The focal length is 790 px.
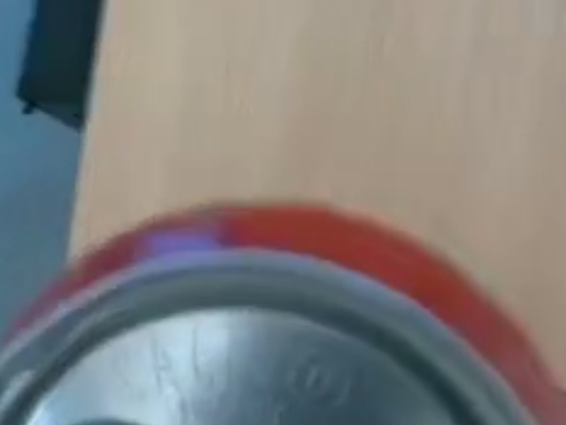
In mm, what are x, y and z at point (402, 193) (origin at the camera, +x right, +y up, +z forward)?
(26, 4, 185)

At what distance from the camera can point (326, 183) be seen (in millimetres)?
186

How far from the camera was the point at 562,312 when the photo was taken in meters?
0.18

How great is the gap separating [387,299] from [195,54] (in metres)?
0.14

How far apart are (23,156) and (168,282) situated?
116.9 cm

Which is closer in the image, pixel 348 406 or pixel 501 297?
pixel 348 406

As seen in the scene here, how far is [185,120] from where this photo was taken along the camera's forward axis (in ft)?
0.62

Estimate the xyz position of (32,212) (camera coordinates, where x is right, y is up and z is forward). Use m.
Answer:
(-0.378, 0.001, 1.153)

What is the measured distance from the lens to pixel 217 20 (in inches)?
7.55

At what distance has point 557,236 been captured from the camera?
7.16 inches

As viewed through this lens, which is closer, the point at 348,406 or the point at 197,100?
the point at 348,406

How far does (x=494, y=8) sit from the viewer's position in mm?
187

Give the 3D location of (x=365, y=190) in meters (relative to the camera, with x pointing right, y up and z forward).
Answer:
(0.018, 0.005, 0.186)

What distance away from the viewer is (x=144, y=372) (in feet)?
0.21

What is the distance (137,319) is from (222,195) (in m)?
0.12

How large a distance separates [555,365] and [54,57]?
2.087ft

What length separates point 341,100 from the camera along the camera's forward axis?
7.39 inches

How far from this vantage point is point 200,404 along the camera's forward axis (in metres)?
0.06
